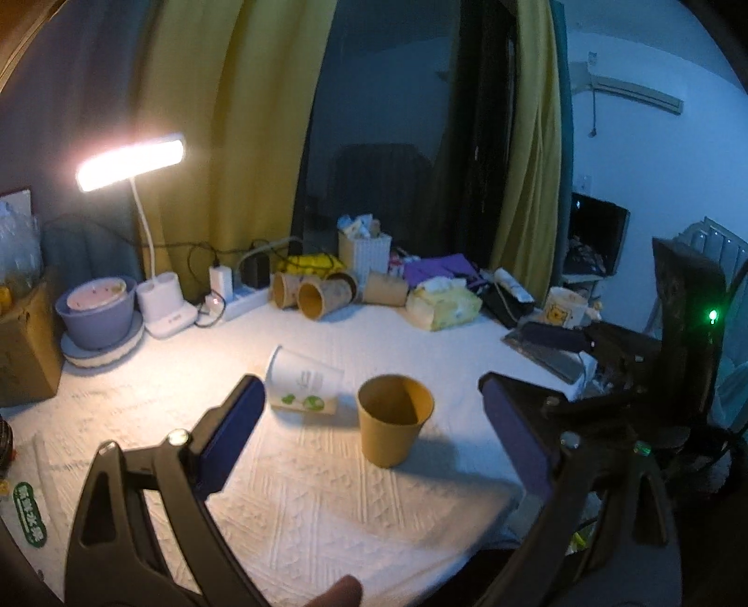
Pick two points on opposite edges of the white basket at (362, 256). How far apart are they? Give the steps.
True span ≈ 11.6 cm
Edge pixels: (339, 257), (389, 259)
Span in the image = √((389 − 339)² + (259 − 257)²) = 50 px
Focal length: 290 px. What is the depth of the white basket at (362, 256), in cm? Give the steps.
Distance from the camera = focal length × true span ÷ span in the image = 290 × 11.6 ÷ 50 = 67.3 cm
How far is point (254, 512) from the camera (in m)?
0.183
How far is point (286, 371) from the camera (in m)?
0.285
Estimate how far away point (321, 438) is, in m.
0.278
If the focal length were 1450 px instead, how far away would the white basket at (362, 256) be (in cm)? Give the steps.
Distance from the camera = focal length × true span ÷ span in the image = 1450 × 11.6 ÷ 50 = 336.4 cm
